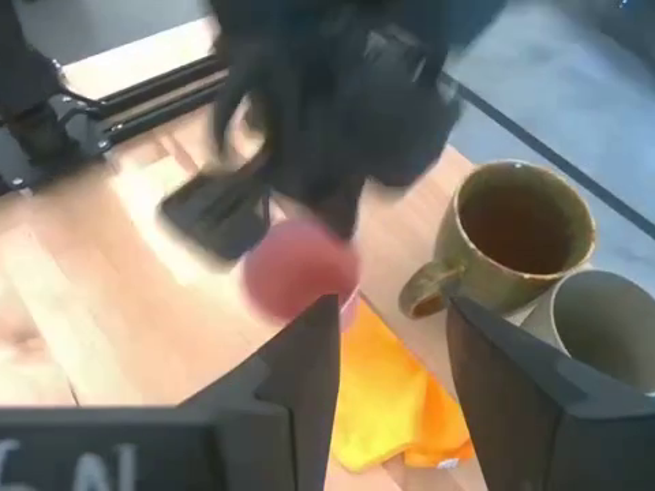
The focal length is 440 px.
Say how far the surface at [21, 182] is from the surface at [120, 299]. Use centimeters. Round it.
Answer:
Around 21 centimeters, point to point.
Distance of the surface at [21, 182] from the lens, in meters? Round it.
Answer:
Close to 0.58 meters.
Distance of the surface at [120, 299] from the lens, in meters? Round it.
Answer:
The surface at [120, 299] sits about 0.53 meters away.
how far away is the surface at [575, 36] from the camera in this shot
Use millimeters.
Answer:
Roughly 2309 millimeters.
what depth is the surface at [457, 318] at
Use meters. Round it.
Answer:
Close to 0.10 meters.
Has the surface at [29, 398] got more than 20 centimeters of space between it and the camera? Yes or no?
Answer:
yes
